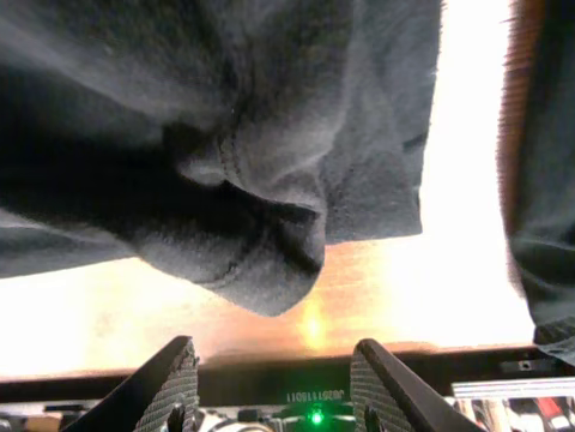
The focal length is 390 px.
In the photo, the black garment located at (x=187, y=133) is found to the left of the gripper.
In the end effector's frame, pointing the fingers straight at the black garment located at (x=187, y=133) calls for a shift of 21 mm left and 49 mm up.
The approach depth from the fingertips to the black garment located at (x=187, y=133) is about 25 mm.
